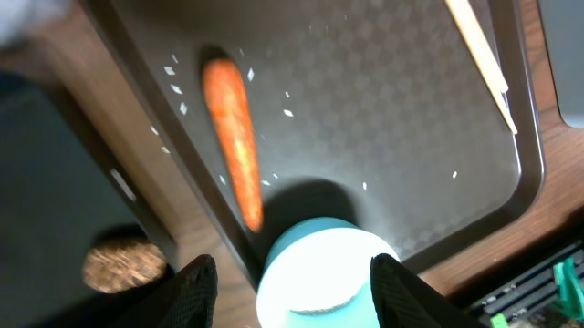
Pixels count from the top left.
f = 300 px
**To get to the black tray at (x=396, y=124), must the carrot move right or left in the picture?**
right

**Is a finger opening of 5 cm too small for the carrot?**
nope

